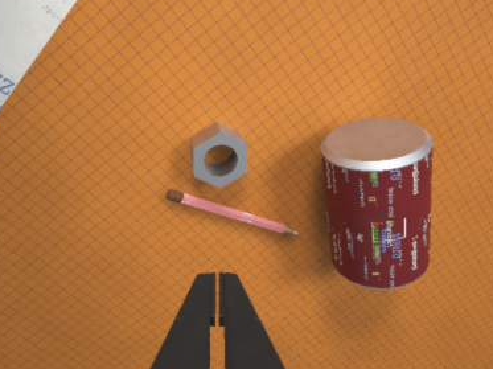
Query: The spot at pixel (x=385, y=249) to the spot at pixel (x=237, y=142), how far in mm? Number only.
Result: 127
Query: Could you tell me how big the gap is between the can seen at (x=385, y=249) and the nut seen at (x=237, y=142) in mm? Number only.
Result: 52
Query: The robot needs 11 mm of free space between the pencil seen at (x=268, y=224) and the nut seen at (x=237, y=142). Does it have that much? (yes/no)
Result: Yes
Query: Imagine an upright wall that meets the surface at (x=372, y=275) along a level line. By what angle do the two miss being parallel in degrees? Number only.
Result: 57
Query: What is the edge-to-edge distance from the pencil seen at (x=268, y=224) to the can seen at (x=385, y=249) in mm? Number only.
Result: 27
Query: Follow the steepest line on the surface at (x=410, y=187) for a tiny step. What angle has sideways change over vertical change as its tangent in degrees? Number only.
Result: 79
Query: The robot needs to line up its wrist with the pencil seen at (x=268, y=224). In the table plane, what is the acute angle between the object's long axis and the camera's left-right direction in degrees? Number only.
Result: 26
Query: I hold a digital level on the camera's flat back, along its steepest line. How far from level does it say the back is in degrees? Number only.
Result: 32
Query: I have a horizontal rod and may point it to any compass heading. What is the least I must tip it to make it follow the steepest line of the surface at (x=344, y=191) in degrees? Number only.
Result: 59
